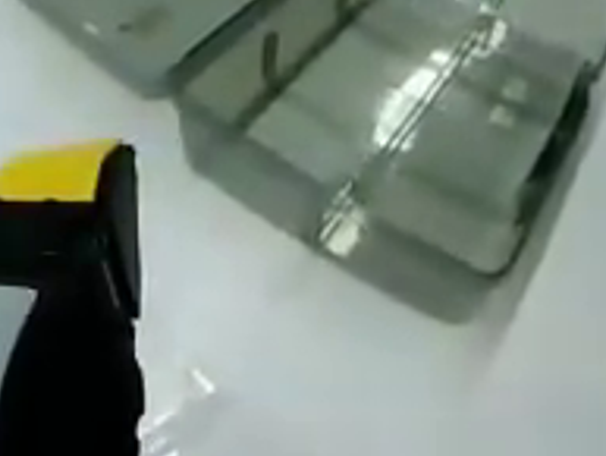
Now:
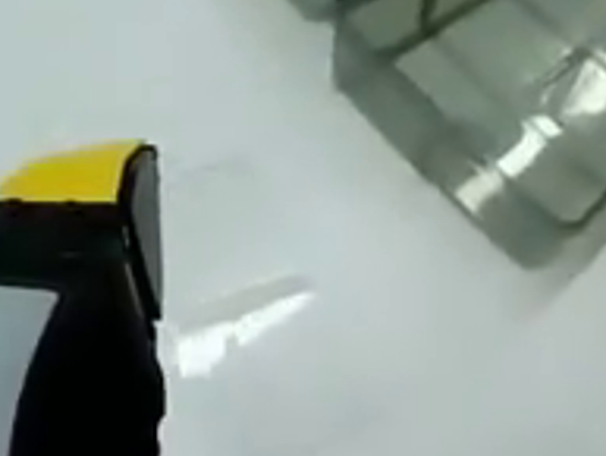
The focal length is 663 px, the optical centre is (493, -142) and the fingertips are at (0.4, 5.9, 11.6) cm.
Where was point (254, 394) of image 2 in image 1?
out of view
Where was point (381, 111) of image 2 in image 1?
[248, 188]
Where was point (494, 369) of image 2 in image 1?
[458, 445]
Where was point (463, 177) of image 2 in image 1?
[357, 243]
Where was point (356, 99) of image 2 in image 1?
[217, 180]
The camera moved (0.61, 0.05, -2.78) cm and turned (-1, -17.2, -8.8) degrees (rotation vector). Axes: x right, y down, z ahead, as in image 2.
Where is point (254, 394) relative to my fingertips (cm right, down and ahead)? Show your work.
Same point in image 1: out of view, so can't triangulate
Depth by eye ≈ 14.1 cm
Right of the camera ≈ -7.2 cm
Down from the camera ≈ 16.1 cm
Offset = (right, down, depth) − fingertips = (-7.2, 16.1, 14.1) − (0.4, 5.9, 11.6) = (-7.6, 10.2, 2.5) cm
If I closed now, would that point be between the fingertips? no
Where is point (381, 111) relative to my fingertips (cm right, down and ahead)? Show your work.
Same point in image 1: (248, 188)
Lens distortion: too large to triangulate
Depth by eye ≈ 22.6 cm
Right of the camera ≈ -4.1 cm
Down from the camera ≈ 9.2 cm
Offset = (right, down, depth) − fingertips = (-4.1, 9.2, 22.6) − (0.4, 5.9, 11.6) = (-4.5, 3.3, 11.0) cm
If I closed now, would that point be between the fingertips? no
